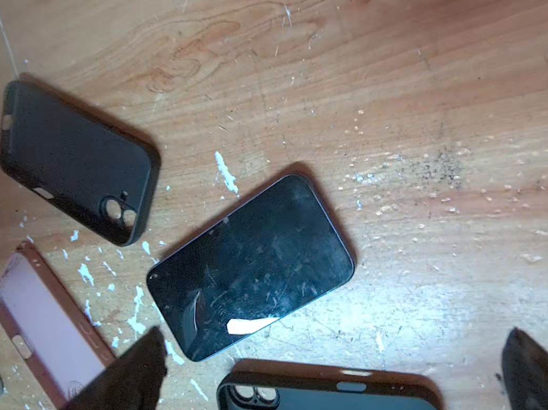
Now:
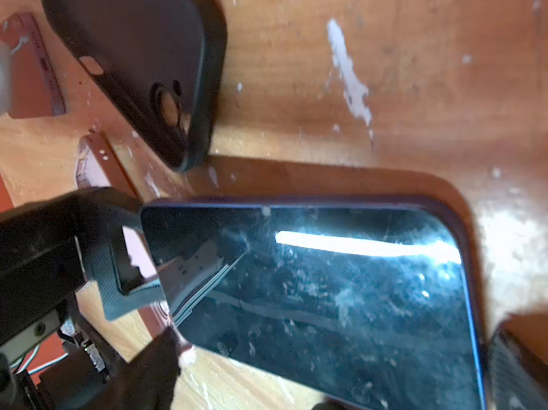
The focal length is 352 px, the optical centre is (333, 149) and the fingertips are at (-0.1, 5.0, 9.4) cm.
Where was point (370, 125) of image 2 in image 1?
[237, 192]
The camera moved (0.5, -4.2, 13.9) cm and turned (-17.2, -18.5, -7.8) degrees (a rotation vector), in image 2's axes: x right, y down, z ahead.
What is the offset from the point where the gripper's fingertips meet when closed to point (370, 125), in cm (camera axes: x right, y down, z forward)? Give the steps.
In image 1: (237, 192)
Lens distortion: small, but non-square pixels can throw off triangulation
Depth ~ 10.0 cm
Right of the camera = (x - centre x) * depth / focal length = (370 - 333) * 10.0 / 352 = 1.1 cm
Down from the camera = (y - centre y) * depth / focal length = (125 - 149) * 10.0 / 352 = -0.7 cm
Offset = (right, down, depth) - fingertips = (1.1, -0.7, 10.0) - (-0.1, 5.0, 9.4) = (1.2, -5.7, 0.6) cm
Between the fingers? no
